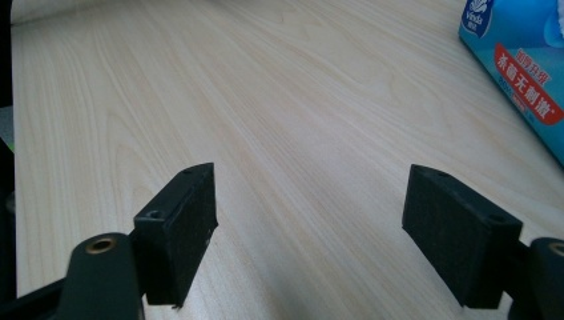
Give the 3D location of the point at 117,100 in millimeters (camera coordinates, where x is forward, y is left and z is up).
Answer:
(228, 130, 47)

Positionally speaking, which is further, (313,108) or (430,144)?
(313,108)

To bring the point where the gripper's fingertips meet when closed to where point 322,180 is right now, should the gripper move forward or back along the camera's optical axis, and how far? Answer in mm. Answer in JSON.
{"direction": "forward", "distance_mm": 46}

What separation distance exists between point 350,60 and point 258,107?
8.1cm

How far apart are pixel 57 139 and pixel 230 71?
13.7 centimetres

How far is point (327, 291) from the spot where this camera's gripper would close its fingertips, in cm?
5.3

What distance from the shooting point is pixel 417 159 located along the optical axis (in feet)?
0.52

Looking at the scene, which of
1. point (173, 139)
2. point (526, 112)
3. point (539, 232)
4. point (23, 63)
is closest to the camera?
point (539, 232)

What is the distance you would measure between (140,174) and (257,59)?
5.04 inches

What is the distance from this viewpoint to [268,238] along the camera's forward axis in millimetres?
143

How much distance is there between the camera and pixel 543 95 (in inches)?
5.53

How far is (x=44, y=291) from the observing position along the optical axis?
0.188 ft

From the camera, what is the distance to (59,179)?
0.606 feet

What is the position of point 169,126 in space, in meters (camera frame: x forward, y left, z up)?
(0.202, 0.078, 0.024)

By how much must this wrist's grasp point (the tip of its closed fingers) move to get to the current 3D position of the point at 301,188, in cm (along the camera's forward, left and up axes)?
(4.5, -0.2, -0.9)

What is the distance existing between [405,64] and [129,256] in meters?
0.21

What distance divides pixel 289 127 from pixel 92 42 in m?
0.25

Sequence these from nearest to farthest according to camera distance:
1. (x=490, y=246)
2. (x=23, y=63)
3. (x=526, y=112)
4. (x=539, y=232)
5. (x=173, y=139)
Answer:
(x=490, y=246), (x=539, y=232), (x=526, y=112), (x=173, y=139), (x=23, y=63)

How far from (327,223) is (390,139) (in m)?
0.07

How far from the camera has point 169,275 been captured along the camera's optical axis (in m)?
0.07

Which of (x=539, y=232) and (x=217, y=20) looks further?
(x=217, y=20)

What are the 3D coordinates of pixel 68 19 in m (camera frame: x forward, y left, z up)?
(0.340, 0.253, 0.166)

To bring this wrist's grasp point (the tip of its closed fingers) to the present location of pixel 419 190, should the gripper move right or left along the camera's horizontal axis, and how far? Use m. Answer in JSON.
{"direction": "right", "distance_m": 0.035}

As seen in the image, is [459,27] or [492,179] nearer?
[492,179]

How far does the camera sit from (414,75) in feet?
0.66

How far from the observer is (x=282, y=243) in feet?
0.46

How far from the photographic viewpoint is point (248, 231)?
0.15 meters
